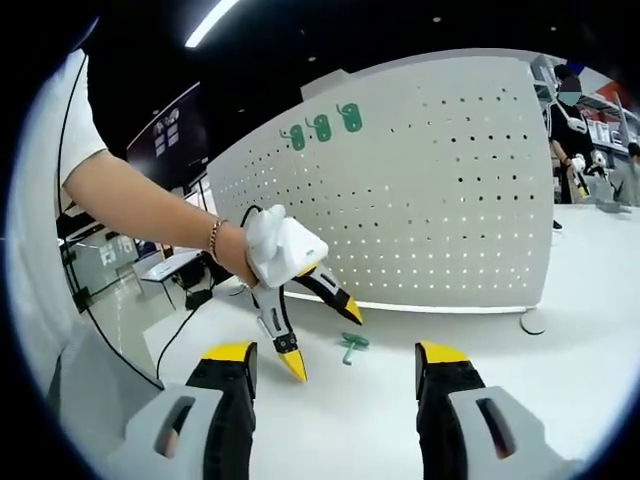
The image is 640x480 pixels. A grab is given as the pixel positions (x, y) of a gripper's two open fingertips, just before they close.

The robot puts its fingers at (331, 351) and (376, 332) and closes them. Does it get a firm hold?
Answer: Yes

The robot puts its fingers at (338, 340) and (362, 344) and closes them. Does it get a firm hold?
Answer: No

